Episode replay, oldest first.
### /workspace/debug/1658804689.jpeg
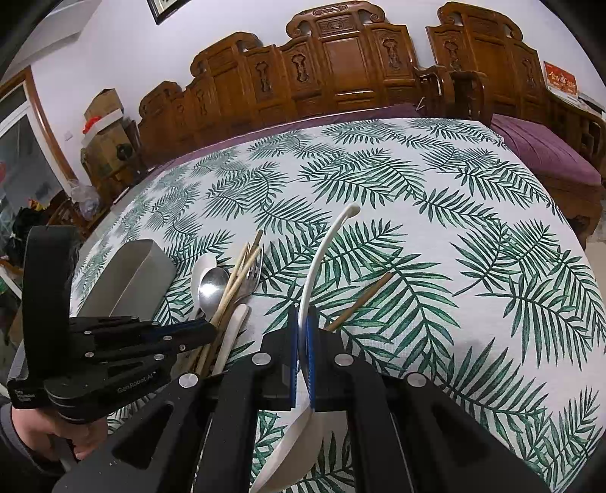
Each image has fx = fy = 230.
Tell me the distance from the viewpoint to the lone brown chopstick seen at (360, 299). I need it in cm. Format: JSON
{"answer_cm": 18.8}
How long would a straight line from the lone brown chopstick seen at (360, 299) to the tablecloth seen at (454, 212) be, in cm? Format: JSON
{"answer_cm": 15.5}
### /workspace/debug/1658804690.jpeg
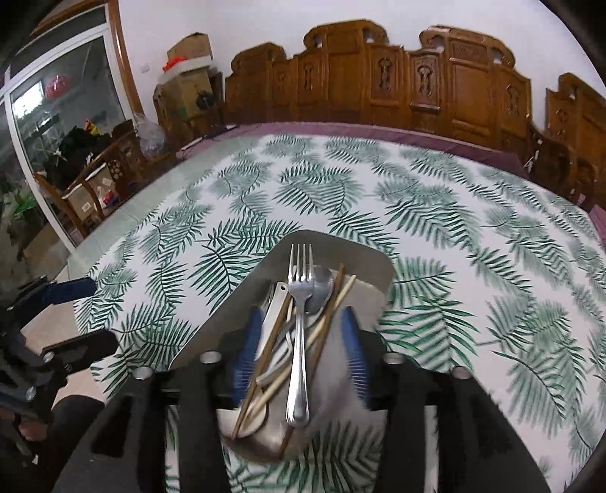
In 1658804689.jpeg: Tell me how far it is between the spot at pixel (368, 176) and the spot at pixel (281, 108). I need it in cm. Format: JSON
{"answer_cm": 107.4}
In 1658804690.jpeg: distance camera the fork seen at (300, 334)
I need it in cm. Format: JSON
{"answer_cm": 20.6}
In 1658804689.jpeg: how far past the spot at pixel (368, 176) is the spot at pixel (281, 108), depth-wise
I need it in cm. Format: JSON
{"answer_cm": 78.8}
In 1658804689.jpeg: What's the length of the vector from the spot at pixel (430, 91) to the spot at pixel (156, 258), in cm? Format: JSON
{"answer_cm": 94.2}
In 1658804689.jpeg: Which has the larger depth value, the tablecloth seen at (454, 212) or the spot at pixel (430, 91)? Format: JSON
{"answer": "spot at pixel (430, 91)"}
